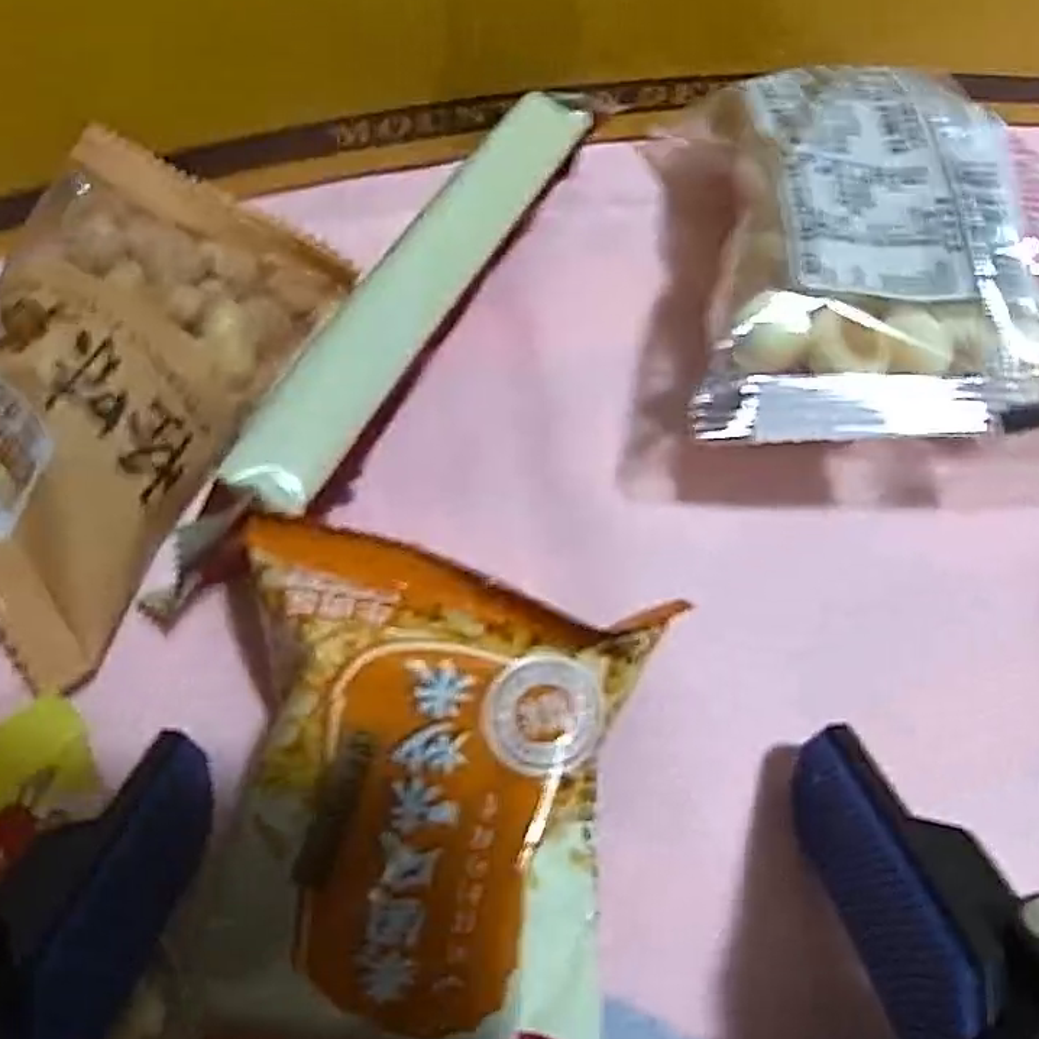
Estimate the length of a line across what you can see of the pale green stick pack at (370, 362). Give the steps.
Actual size ≈ 1.4 cm
Edges: (324, 328), (400, 384)
Apparent size = √((400 − 324)² + (384 − 328)²) = 94 px
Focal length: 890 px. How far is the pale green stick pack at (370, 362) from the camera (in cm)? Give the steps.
Distance from the camera = focal length × actual size / apparent size = 890 × 1.4 / 94 = 13.3 cm
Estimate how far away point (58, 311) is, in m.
0.121
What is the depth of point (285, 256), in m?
0.161
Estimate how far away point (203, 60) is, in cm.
15.3
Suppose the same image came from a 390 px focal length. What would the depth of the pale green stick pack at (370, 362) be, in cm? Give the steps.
Distance from the camera = focal length × actual size / apparent size = 390 × 1.4 / 94 = 5.8 cm
